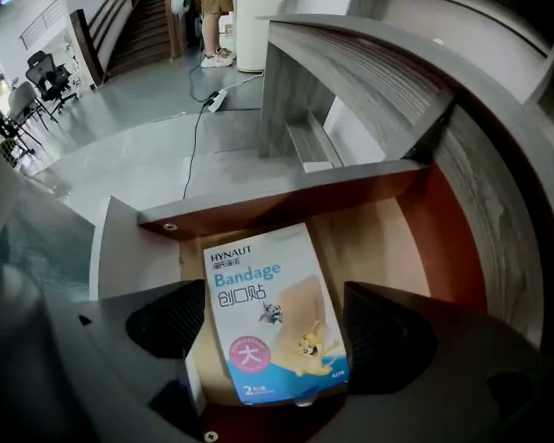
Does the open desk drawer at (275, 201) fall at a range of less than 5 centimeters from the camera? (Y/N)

N

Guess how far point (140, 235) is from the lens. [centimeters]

9.1 centimeters from the camera.

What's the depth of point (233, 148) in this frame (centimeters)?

About 88.6 centimeters.

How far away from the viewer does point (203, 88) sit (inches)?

Looks like 29.4 inches.

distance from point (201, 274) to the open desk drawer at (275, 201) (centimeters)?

My estimate is 10.7 centimeters.

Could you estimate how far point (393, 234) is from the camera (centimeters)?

It's about 13.4 centimeters away.

